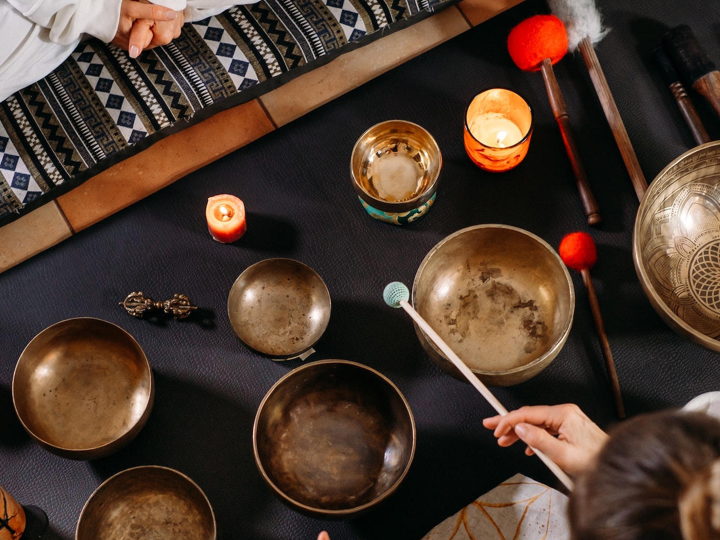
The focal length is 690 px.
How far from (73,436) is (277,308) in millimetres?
434

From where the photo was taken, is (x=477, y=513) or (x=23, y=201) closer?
(x=477, y=513)

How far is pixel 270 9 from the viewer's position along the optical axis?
156 centimetres

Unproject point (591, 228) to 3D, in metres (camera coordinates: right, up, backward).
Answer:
(0.46, 0.08, -1.43)

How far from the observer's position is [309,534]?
122 centimetres

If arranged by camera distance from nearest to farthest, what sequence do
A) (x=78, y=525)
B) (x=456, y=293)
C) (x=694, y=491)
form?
(x=694, y=491) → (x=78, y=525) → (x=456, y=293)

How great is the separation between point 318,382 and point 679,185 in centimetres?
77

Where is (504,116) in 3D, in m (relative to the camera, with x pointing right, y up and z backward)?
(0.30, 0.32, -1.47)

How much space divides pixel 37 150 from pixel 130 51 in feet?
0.96

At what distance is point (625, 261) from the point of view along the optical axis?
1.42 m

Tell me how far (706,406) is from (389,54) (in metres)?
1.07

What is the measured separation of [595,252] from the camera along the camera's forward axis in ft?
4.52

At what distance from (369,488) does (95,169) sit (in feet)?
2.95

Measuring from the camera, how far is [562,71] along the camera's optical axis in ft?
5.06

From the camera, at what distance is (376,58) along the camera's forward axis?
1.74 metres

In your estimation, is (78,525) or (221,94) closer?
(78,525)

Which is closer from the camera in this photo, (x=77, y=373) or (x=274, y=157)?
(x=77, y=373)

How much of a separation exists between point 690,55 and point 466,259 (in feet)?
2.24

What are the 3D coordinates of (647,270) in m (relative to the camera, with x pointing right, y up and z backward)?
(0.52, 0.00, -1.30)

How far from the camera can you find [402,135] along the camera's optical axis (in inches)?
55.0

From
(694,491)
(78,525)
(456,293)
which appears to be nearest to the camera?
(694,491)

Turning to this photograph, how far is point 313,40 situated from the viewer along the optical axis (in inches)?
61.0

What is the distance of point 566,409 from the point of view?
1135 mm
